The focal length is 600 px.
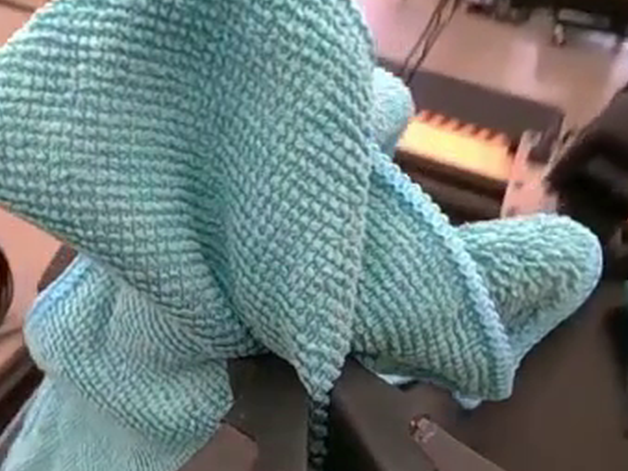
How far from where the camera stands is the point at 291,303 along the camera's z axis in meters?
0.09

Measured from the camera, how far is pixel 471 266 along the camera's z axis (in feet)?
0.35

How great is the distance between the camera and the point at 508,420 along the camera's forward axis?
45.5 centimetres

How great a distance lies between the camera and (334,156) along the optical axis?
0.09 meters

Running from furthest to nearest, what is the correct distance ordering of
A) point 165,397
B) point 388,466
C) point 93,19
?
point 165,397 → point 93,19 → point 388,466

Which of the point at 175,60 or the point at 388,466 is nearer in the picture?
the point at 388,466

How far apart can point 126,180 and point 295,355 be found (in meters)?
0.04

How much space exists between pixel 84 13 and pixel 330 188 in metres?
0.04

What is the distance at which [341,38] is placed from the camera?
91mm

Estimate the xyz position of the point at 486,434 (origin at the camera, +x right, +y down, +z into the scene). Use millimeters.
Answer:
(124, 145, 441)

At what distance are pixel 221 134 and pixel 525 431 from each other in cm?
42.3

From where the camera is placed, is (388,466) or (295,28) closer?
(388,466)

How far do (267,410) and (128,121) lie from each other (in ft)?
0.17

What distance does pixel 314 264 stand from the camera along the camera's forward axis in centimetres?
9.2

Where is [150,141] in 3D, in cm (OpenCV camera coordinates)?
(-2.6, -1.5, 9.6)

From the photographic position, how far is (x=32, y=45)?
89 millimetres

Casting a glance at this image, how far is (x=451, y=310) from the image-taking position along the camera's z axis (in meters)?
0.10

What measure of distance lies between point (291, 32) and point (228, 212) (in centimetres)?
2.9

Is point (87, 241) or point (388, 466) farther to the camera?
point (87, 241)

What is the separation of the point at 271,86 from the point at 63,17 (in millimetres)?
33

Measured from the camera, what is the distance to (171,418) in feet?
0.36

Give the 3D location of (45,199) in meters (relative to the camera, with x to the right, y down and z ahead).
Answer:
(-0.042, -0.006, 0.091)

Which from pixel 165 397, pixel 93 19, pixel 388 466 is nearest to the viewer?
pixel 388 466
